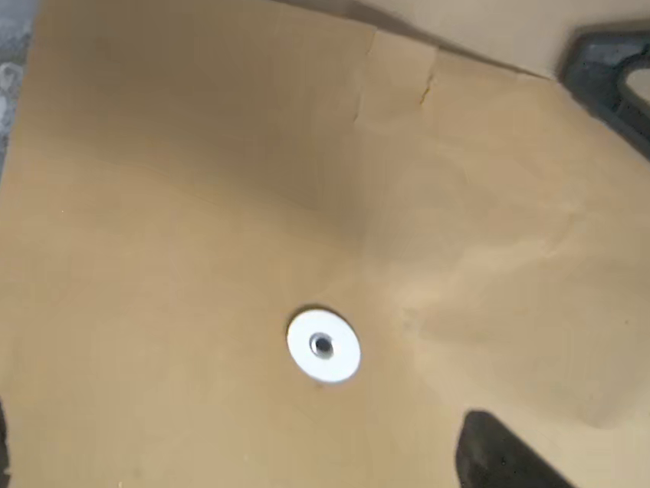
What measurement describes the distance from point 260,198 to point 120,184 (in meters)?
0.049

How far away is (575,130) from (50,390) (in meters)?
0.188

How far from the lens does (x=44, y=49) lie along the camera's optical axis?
15.8 cm

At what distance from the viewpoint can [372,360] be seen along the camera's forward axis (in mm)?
180

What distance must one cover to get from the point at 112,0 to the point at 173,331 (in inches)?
4.28

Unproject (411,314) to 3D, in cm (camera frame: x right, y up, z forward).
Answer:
(2.5, -1.9, 17.5)

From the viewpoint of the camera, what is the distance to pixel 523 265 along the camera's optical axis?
6.66 inches

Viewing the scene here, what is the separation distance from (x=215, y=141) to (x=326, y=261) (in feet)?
0.168

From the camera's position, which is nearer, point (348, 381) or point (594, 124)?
point (594, 124)

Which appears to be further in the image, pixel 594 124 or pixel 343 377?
pixel 343 377

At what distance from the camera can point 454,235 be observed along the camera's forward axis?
16.6cm

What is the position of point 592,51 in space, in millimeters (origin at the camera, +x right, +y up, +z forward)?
(72, 51, 151)

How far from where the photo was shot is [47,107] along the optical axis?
0.531 ft

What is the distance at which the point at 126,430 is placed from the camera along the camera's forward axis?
18.3 centimetres

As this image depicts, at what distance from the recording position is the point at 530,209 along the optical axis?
16.4 cm

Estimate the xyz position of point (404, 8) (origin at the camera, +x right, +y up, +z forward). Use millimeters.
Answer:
(24, 69, 158)

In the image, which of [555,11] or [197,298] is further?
[197,298]

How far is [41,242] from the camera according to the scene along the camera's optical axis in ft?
0.558

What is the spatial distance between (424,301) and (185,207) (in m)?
0.082

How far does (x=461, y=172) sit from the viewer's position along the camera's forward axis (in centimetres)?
16.2

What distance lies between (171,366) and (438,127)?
4.52 inches
